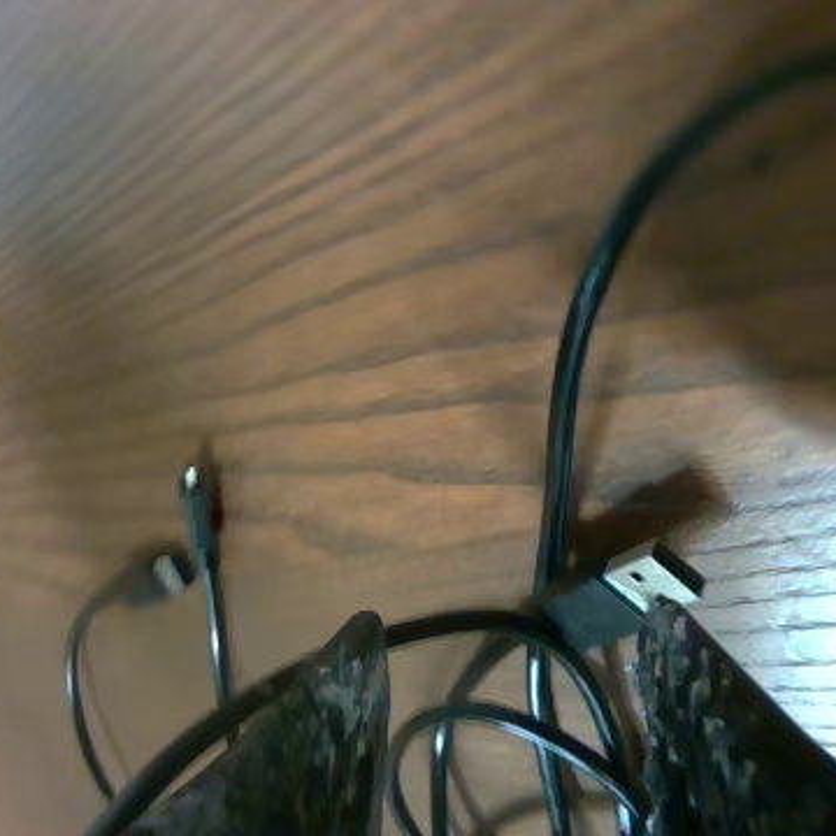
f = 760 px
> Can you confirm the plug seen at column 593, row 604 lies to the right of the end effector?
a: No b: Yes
b
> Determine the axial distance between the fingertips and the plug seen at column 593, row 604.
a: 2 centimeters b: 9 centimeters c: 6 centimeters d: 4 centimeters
d
